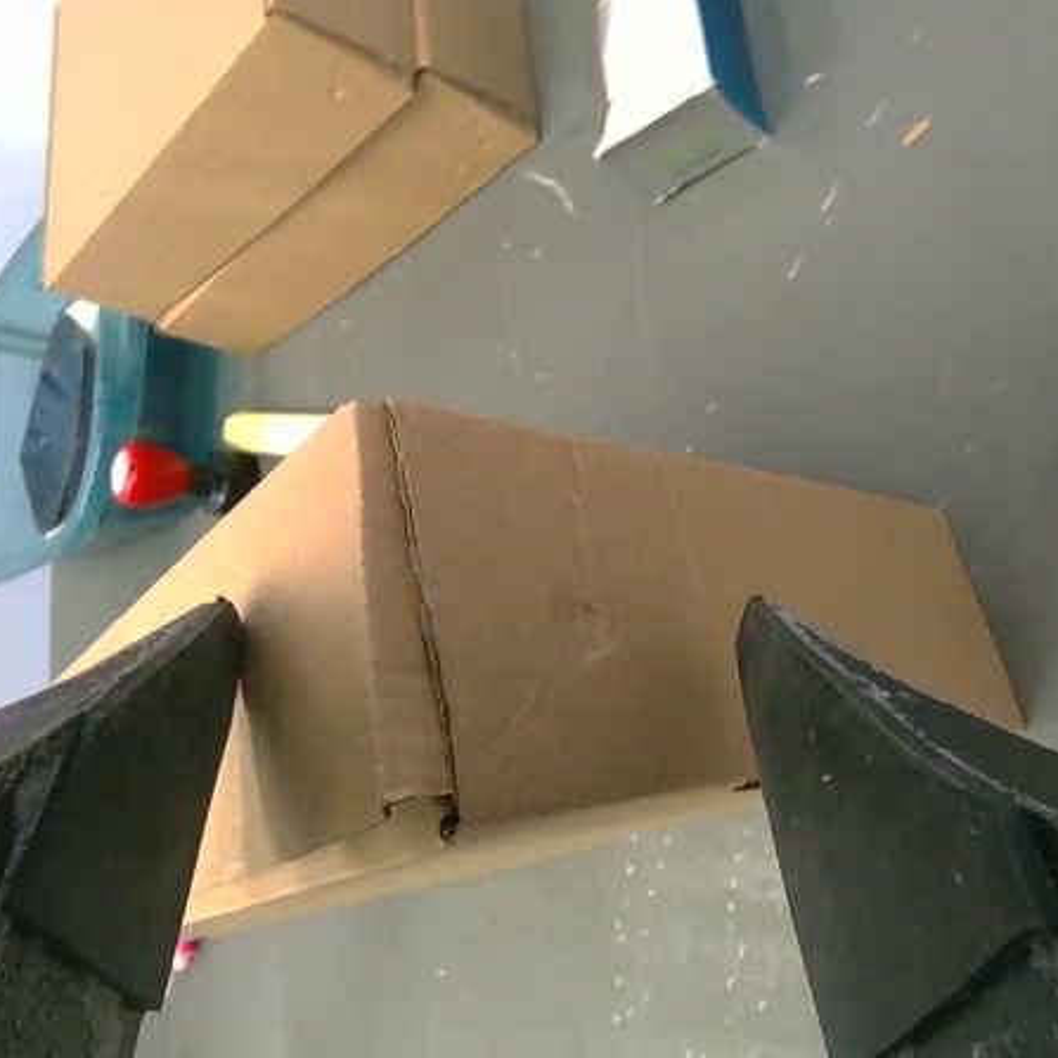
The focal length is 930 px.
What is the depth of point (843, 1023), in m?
0.106
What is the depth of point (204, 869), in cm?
14.8
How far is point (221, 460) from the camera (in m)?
0.543
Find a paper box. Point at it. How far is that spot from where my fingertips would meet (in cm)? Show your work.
Where the fingertips would meet: pixel (492, 624), depth ≈ 14.9 cm
Paper box: pixel (675, 57), depth ≈ 28.6 cm
Forward = object depth - fingertip depth = 28.6 - 14.9 = 13.7 cm
Right of the fingertips ≈ 5.3 cm
Down from the fingertips ≈ -15.7 cm
Straight-line distance = √(forward² + right² + down²) = √(13.7² + 5.3² + (-15.7)²) = 21.5 cm
